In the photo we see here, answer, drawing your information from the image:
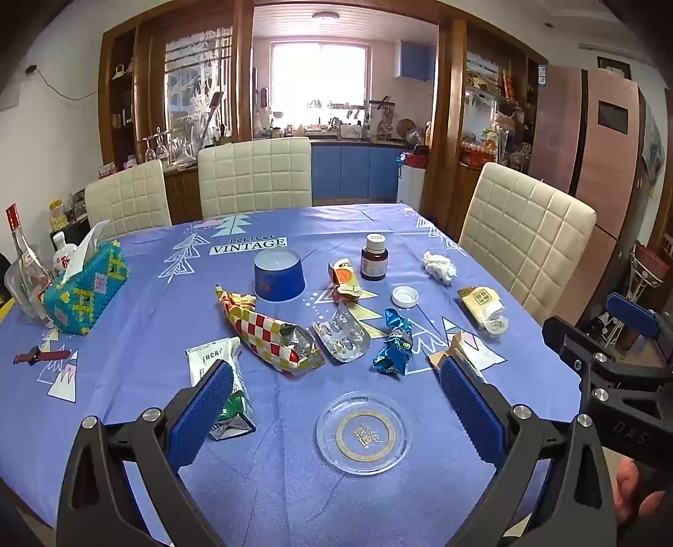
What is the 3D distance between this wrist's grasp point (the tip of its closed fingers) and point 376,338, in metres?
0.20

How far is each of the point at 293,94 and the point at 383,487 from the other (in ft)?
12.33

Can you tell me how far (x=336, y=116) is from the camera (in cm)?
297.6

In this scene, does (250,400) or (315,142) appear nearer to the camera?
(250,400)

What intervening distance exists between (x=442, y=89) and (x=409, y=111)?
189.5cm

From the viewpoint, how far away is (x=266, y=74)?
2456mm

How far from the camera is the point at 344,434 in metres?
0.22

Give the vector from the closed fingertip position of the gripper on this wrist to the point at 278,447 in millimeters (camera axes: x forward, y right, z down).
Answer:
(75, -55, 117)

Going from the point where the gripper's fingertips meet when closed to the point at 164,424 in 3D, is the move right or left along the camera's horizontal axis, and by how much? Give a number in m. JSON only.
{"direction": "left", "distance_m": 0.055}

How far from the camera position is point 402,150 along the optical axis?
118.85 inches

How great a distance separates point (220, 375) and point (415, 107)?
414.2cm

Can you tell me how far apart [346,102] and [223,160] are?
10.006 ft

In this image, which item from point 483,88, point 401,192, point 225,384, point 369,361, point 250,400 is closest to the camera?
point 225,384

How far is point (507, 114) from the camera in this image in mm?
1549

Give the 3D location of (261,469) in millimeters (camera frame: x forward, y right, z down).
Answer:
(184, -68, 166)

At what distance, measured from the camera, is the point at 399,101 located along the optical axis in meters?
2.96

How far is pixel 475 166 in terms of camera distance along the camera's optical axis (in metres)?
1.56

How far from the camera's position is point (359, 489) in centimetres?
17.3

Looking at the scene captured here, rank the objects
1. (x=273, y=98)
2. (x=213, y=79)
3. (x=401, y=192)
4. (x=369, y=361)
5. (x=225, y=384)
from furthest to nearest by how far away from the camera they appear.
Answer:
(x=273, y=98) → (x=401, y=192) → (x=213, y=79) → (x=369, y=361) → (x=225, y=384)

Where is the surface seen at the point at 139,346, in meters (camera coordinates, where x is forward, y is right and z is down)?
(0.288, -0.285, 0.087)

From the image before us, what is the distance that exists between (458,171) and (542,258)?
150.6 cm

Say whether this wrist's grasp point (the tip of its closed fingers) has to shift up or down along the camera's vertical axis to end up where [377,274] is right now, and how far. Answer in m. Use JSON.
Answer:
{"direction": "up", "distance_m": 0.054}

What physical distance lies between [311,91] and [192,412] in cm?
374.5

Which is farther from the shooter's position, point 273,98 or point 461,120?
point 273,98

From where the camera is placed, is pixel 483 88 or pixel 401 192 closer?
pixel 483 88

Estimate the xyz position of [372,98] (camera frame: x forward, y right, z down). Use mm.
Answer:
(2906, 511, -2633)

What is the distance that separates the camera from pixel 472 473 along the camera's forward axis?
0.17 meters
